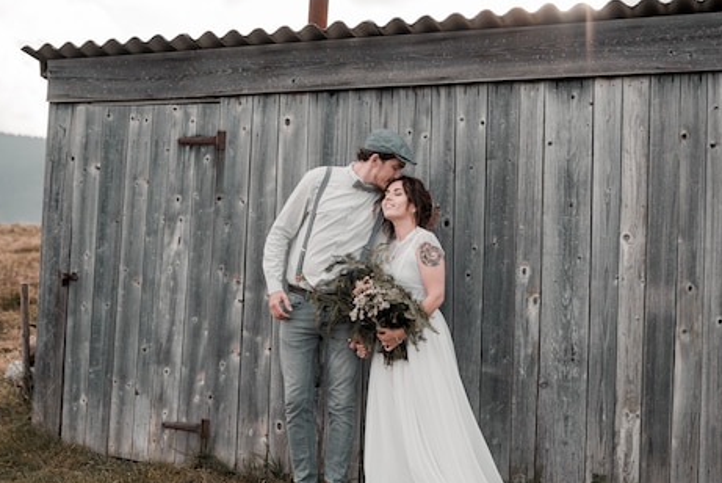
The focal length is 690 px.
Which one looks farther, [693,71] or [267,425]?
[267,425]

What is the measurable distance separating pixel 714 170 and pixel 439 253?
1.66 m

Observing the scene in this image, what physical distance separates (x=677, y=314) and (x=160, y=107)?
12.3ft

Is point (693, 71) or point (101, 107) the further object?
point (101, 107)

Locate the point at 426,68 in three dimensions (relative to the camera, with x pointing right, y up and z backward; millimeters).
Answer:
(420, 1101, -4453)

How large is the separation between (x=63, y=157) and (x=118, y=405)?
192cm

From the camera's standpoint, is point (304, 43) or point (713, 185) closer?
point (713, 185)

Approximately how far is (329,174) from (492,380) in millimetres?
1591

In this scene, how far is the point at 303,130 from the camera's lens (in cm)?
474

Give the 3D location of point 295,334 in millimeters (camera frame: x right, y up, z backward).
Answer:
(-377, -535, -3984)

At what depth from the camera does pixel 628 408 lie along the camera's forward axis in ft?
13.0

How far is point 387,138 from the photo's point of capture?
3.92 meters

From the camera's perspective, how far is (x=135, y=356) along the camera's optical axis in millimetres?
5067

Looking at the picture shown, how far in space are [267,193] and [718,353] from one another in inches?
117

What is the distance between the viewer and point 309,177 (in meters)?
4.03

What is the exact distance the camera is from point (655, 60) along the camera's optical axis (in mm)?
4027

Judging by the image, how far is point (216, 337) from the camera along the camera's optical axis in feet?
15.9

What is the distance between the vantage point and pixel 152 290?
16.5ft

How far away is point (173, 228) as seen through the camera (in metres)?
5.01

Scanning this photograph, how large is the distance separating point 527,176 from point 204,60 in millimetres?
2436

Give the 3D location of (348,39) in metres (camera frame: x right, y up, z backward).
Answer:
(-0.08, 1.32, -4.61)
